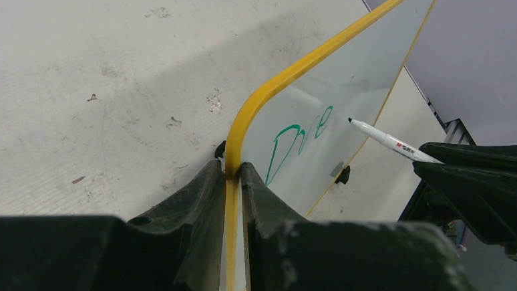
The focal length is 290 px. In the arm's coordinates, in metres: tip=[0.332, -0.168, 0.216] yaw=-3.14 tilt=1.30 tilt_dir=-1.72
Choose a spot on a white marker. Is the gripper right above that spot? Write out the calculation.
White marker: at (387, 140)
Spot straight below the gripper: (231, 166)
Error right in the picture ≈ 0.141 m
Error up in the picture ≈ 0.042 m
Picture right, in the arm's axes = (cos(yaw), sin(yaw)) = (cos(-3.14), sin(-3.14)) = (-1.000, -0.002)
Picture up, in the arm's axes = (-sin(yaw), cos(yaw)) = (0.002, -1.000)
Move = error right × picture right + error up × picture up = 0.141 × (-1.000, -0.002) + 0.042 × (0.002, -1.000) = (-0.141, -0.042) m
Target = tip + move = (0.332, -0.168) + (-0.141, -0.042) = (0.191, -0.210) m
Distance to move = √((-0.141)² + (-0.042)²) = 0.147 m
Lined up (within 0.02 m)? 0.147 ≥ 0.02, so no
